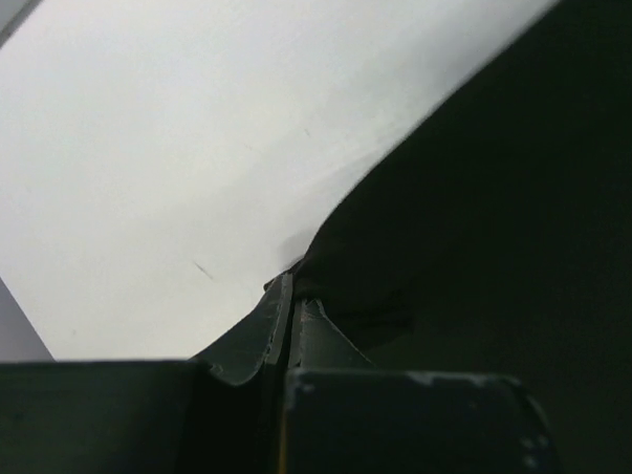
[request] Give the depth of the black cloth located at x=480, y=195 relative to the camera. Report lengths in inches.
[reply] around 7.8 inches
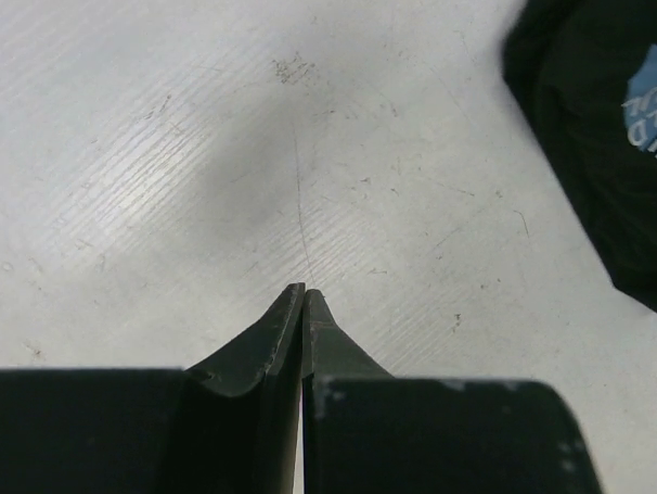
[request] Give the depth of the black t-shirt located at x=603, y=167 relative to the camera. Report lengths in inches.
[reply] around 9.1 inches
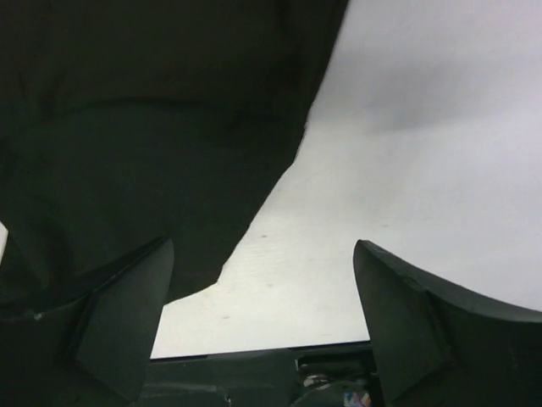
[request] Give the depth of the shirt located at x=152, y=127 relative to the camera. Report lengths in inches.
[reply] around 7.3 inches
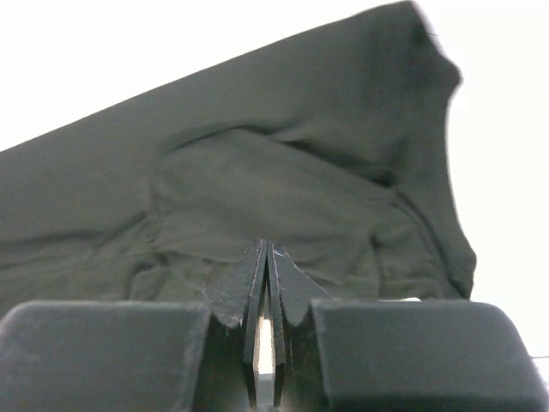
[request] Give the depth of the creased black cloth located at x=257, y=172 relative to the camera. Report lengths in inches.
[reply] around 9.4 inches
